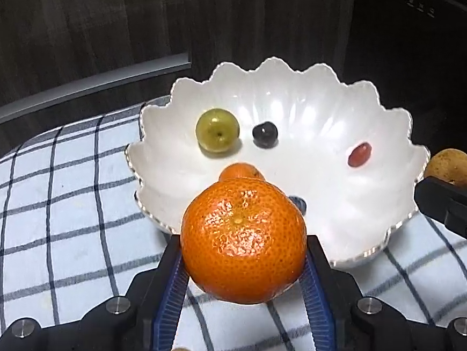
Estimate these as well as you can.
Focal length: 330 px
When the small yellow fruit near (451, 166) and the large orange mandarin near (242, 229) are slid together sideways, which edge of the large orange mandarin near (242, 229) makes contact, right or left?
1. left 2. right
2.
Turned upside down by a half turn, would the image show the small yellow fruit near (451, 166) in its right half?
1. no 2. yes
1.
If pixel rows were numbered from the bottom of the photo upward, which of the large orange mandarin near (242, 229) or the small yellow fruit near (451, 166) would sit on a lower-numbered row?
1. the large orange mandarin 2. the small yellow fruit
1.
